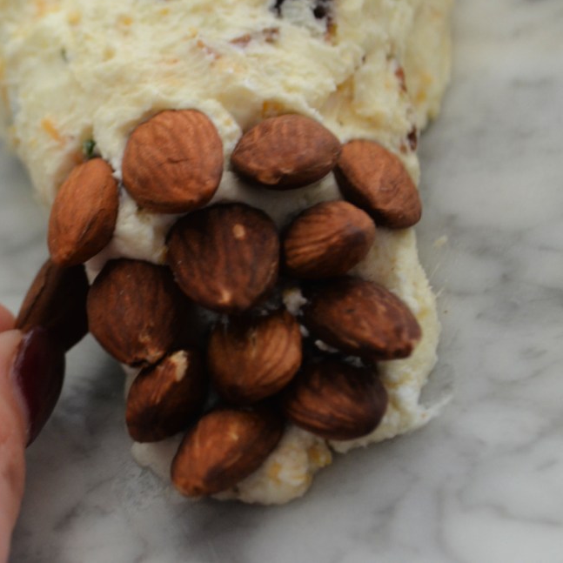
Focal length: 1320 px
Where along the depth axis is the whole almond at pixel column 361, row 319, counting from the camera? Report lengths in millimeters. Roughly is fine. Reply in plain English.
225 millimeters.
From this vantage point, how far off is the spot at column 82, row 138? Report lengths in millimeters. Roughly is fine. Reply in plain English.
Around 259 millimeters.
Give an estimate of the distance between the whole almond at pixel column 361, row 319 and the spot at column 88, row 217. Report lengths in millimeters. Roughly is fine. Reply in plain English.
Estimated: 51 millimeters.
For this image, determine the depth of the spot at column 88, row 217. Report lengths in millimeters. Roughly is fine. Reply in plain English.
235 millimeters.
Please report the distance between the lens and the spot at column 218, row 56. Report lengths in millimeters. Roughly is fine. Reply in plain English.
I'd say 250 millimeters.
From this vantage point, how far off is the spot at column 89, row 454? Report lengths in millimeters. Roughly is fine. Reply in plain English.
It's 256 millimeters away.
